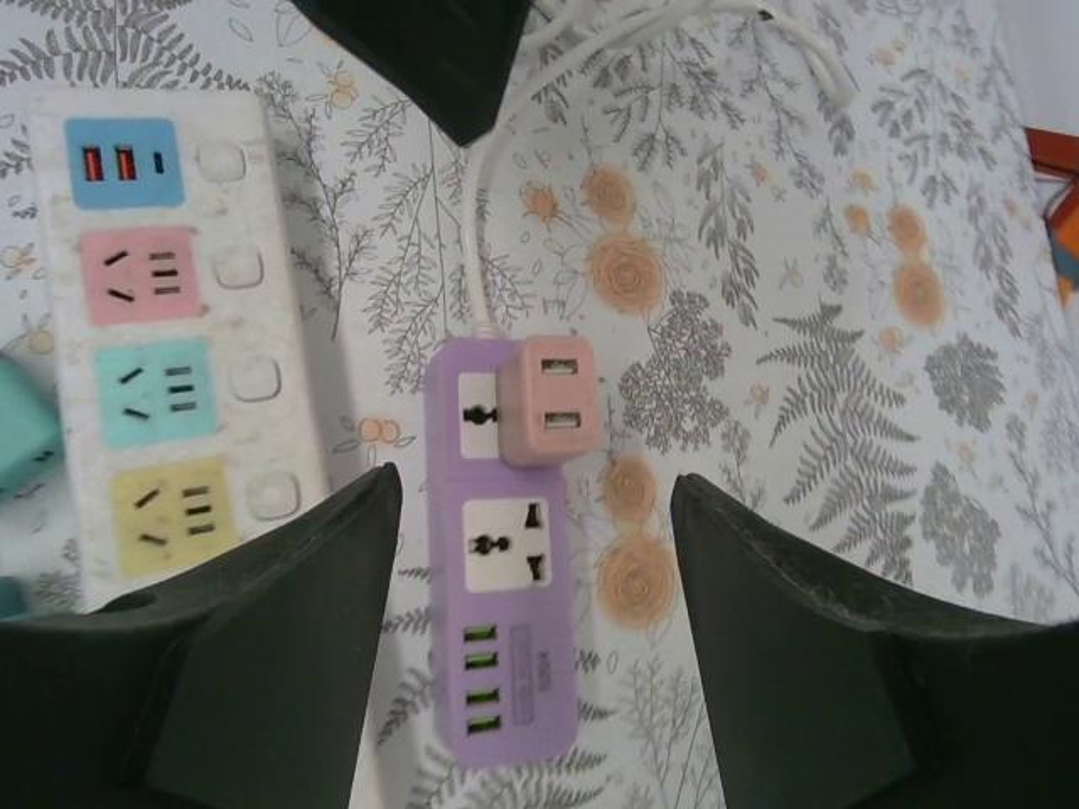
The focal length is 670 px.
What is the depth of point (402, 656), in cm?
26.0
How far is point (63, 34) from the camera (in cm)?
26.3
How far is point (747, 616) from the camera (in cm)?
9.5
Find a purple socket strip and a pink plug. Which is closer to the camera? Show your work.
Purple socket strip: pixel (506, 582), depth ≈ 24.9 cm
Pink plug: pixel (557, 401), depth ≈ 21.9 cm
Depths: 21.9 < 24.9
Answer: pink plug
